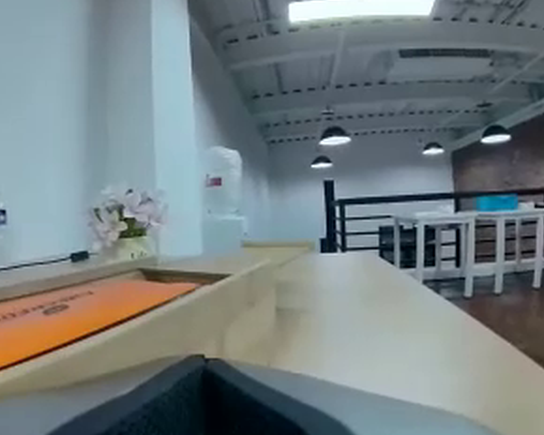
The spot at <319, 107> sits 4.65 m from the camera.
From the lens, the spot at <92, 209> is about 0.49 m away.
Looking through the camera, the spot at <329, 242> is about 4.16 m away.
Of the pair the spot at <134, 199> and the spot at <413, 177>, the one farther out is the spot at <413, 177>.
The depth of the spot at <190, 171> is 1.51 m.
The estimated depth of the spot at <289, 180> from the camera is 5.13 m.
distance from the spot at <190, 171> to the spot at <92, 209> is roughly 1.05 m
